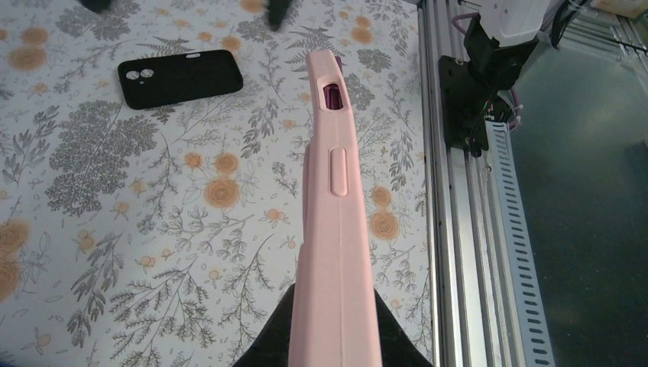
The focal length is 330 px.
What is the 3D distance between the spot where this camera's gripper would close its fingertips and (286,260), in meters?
0.28

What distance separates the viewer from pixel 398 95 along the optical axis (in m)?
0.54

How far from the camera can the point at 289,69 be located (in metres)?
0.51

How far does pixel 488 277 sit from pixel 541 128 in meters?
0.32

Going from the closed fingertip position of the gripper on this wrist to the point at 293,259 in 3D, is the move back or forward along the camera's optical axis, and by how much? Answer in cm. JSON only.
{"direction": "forward", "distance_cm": 27.9}

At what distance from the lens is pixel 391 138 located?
19.39 inches

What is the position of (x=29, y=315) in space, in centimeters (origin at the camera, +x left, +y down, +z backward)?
(26.6, 11.9, -29.5)

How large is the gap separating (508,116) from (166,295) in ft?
1.89

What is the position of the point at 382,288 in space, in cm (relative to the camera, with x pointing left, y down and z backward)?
(-6.6, 12.2, -38.2)

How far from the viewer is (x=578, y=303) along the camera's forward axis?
1.405ft

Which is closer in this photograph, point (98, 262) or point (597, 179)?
point (98, 262)

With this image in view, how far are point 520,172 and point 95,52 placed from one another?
0.64 meters

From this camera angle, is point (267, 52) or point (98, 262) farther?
point (267, 52)

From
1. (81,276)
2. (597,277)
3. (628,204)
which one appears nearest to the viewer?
(81,276)

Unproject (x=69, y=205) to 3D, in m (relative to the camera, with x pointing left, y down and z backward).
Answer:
(0.270, 0.024, -0.345)

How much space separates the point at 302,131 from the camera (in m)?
0.46

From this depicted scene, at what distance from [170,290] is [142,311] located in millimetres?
30

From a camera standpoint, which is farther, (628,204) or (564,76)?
(564,76)

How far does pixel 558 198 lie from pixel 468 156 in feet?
0.51

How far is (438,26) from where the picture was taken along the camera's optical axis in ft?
2.15

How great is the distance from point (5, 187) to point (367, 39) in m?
0.54

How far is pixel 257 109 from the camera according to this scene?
0.46 meters

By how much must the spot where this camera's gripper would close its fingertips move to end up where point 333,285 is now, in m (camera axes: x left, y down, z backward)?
(0.000, -0.016, 0.036)

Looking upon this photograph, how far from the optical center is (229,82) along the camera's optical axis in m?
0.47

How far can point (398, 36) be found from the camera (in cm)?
61.4

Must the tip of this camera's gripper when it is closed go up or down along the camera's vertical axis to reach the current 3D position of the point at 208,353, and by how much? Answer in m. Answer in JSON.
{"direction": "down", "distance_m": 0.128}

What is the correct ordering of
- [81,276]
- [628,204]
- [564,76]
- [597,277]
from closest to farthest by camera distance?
[81,276] < [597,277] < [628,204] < [564,76]
